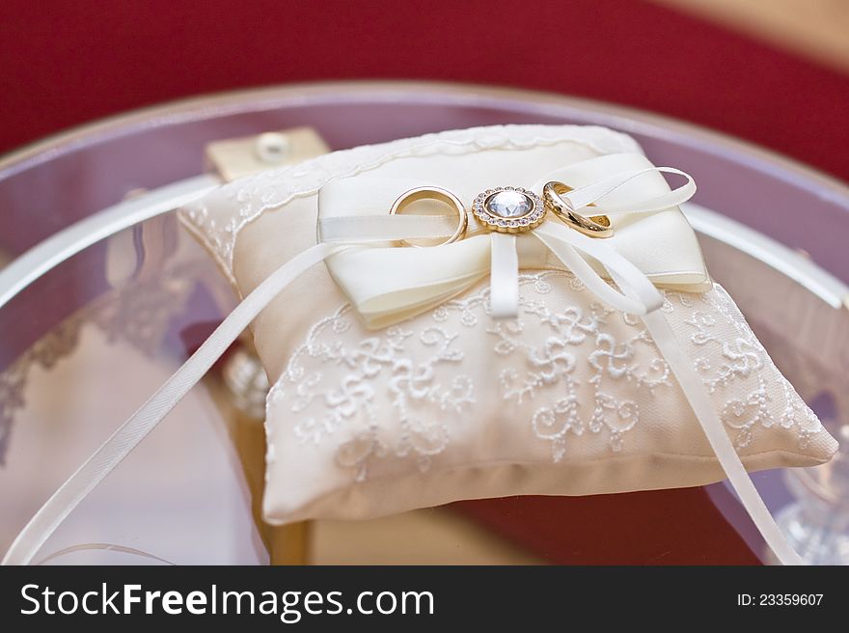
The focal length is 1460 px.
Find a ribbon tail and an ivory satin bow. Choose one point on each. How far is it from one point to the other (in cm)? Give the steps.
Ribbon tail: at (673, 356), depth: about 38.7 cm
Ivory satin bow: at (504, 255), depth: about 38.5 cm
Offset in the image plane: about 5.3 cm
Depth offset = 38.7 - 38.5 = 0.2 cm
Straight-line distance = sqrt(offset in the image plane^2 + depth offset^2) = sqrt(5.3^2 + 0.2^2) = 5.3 cm
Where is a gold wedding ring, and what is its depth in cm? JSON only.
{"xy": [433, 196], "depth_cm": 40.8}
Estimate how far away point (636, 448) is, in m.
0.39
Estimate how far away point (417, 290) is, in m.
0.38
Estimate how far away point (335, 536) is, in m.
0.43
